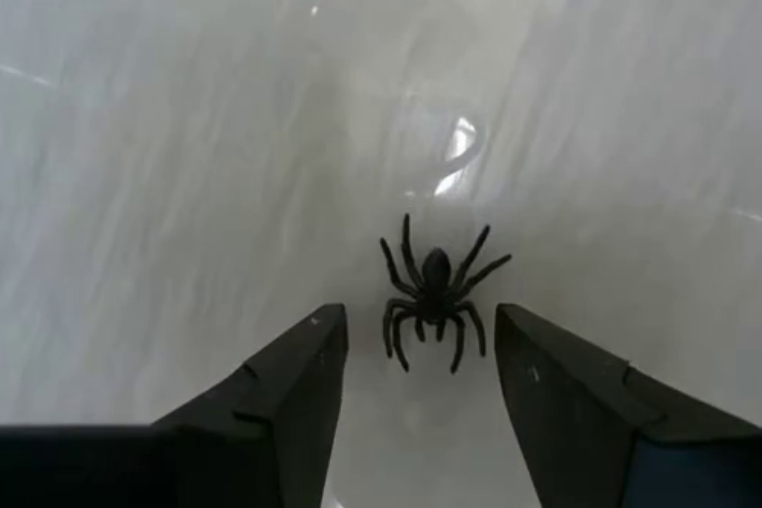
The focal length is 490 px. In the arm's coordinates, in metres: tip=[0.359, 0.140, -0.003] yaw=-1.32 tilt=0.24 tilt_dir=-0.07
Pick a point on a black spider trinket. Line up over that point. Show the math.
Black spider trinket: at (435, 291)
Where the gripper would land: (419, 322)
Error right in the picture ≈ 0.004 m
Error up in the picture ≈ 0.007 m
Picture right, in the arm's axes = (cos(yaw), sin(yaw)) = (cos(-1.32), sin(-1.32)) = (0.248, -0.969)
Picture up, in the arm's axes = (-sin(yaw), cos(yaw)) = (0.969, 0.248)
Move = error right × picture right + error up × picture up = 0.004 × (0.248, -0.969) + 0.007 × (0.969, 0.248) = (0.008, -0.002) m
New position = tip + move = (0.359, 0.140) + (0.008, -0.002) = (0.367, 0.138) m
Distance to move = √(0.008² + (-0.002)²) = 0.008 m
Already lined up (within 0.02 m)? 0.008 < 0.02, so yes
